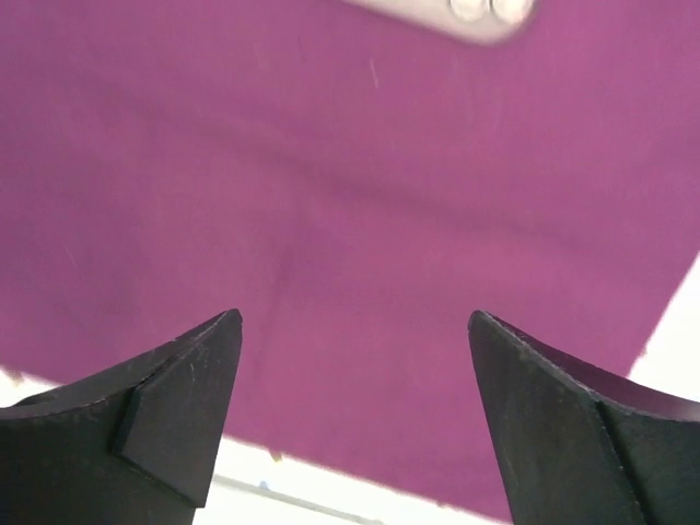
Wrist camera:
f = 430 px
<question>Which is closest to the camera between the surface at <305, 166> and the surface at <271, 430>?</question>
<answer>the surface at <305, 166></answer>
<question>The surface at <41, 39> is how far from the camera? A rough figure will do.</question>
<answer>31 cm</answer>
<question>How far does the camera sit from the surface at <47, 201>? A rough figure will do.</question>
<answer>34 cm</answer>
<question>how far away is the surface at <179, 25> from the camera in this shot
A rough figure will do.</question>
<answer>30 cm</answer>
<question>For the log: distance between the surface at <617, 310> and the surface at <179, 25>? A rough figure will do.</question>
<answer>39 cm</answer>
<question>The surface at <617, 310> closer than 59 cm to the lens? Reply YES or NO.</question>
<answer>YES</answer>
